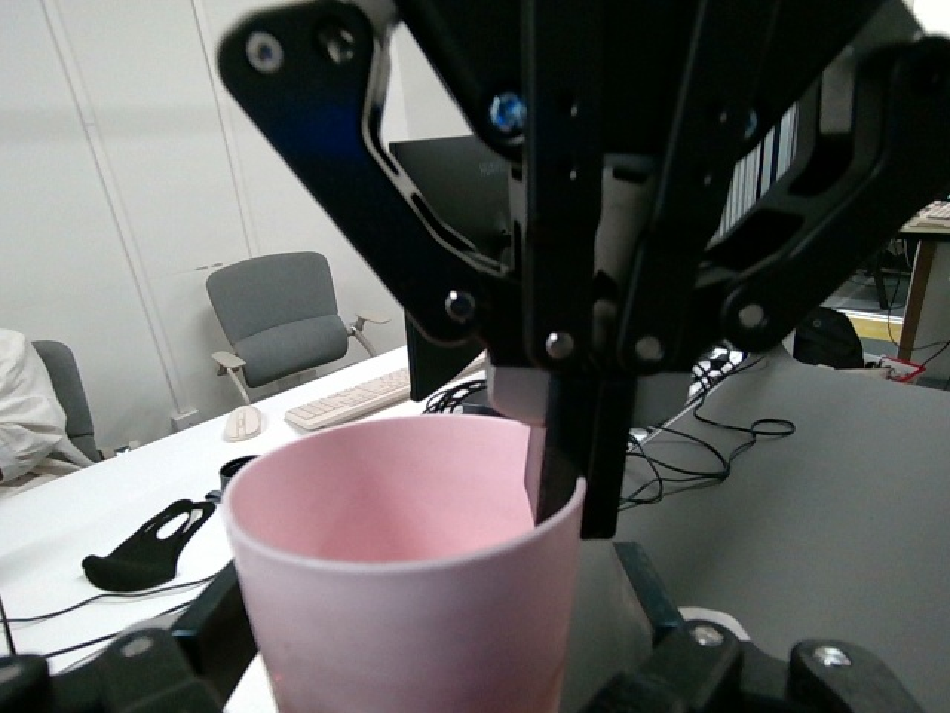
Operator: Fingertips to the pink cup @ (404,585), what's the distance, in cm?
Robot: 7.1 centimeters
